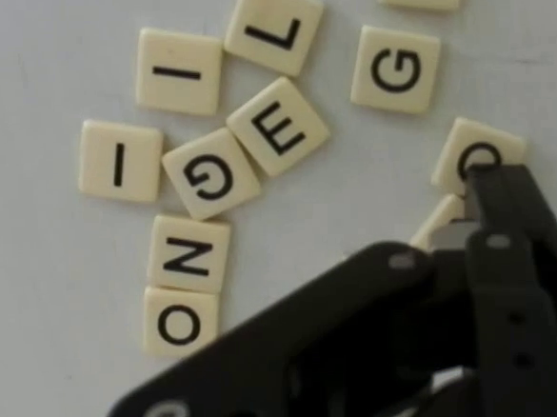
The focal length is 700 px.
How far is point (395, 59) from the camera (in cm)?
16.7
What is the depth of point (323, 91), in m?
0.170
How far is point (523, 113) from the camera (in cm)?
17.5
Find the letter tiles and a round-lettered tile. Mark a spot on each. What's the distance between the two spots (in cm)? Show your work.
Letter tiles: pixel (280, 127), depth ≈ 16.8 cm
Round-lettered tile: pixel (469, 148), depth ≈ 17.6 cm
Offset across the image ≈ 4.7 cm
Depth offset = 17.6 - 16.8 = 0.8 cm
Straight-line distance = sqrt(offset across the image^2 + depth offset^2) = sqrt(4.7^2 + 0.8^2) = 4.8 cm
